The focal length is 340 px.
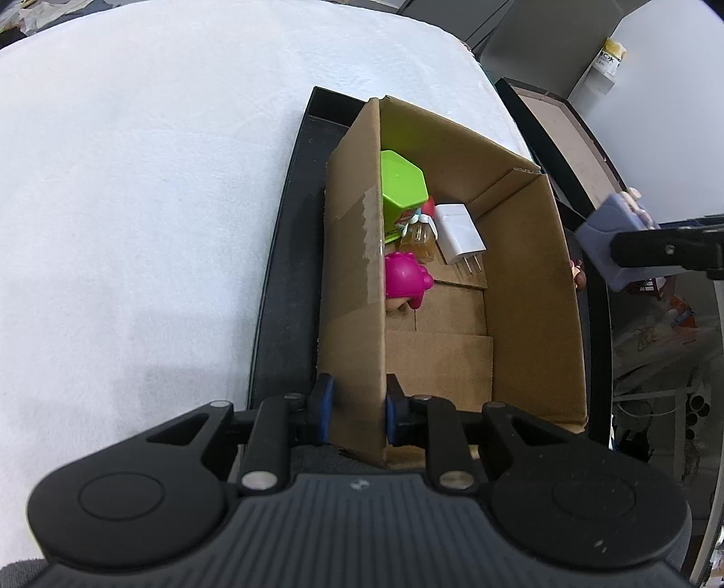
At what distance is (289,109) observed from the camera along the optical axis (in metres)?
0.27

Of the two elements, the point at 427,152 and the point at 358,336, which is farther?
the point at 427,152

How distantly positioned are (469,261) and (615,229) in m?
0.15

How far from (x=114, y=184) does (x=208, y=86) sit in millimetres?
127

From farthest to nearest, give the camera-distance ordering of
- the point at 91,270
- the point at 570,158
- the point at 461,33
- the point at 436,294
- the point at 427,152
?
1. the point at 461,33
2. the point at 570,158
3. the point at 436,294
4. the point at 427,152
5. the point at 91,270

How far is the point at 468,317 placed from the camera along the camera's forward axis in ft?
0.91

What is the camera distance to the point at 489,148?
217 millimetres

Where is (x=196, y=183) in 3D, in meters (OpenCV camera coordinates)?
(-0.119, -0.088, 0.220)

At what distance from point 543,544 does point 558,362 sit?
0.20 meters

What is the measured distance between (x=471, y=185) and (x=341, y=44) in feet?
0.82

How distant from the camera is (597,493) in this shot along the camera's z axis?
1.83 inches

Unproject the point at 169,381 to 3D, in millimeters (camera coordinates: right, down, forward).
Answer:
(-117, 50, 185)

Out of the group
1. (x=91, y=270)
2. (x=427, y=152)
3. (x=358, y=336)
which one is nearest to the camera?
(x=358, y=336)

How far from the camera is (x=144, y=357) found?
0.18 m

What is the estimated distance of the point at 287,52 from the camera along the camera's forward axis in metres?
0.28

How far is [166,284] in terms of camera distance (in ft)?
0.65

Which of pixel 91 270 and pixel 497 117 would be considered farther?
pixel 497 117

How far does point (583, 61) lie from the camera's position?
56.9 centimetres

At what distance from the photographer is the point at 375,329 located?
0.13m

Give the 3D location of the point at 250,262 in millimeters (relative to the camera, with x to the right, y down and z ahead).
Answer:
(-74, -28, 226)

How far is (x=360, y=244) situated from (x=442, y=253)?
0.14 meters

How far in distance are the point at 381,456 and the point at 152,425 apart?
0.15 m

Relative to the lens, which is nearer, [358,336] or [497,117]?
[358,336]
